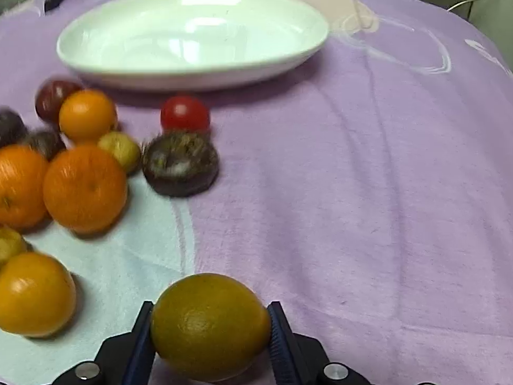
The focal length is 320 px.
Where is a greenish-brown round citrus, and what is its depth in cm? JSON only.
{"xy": [209, 326], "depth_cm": 9.4}
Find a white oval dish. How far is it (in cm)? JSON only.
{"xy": [192, 33], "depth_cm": 29.0}
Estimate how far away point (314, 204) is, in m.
0.17
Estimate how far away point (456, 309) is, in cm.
12.8
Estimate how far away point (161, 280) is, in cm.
14.9
